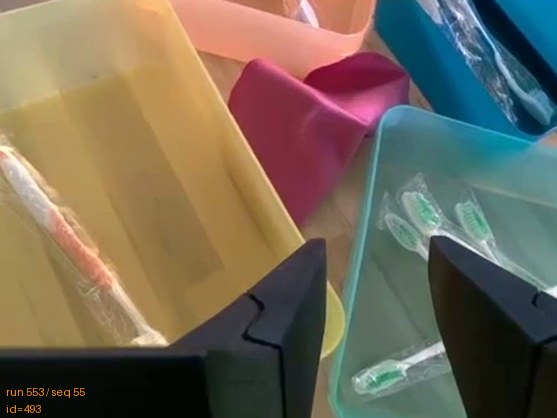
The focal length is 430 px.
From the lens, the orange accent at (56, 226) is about 25.6 cm away.
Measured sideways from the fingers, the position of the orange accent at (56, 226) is 18.3 cm to the left.
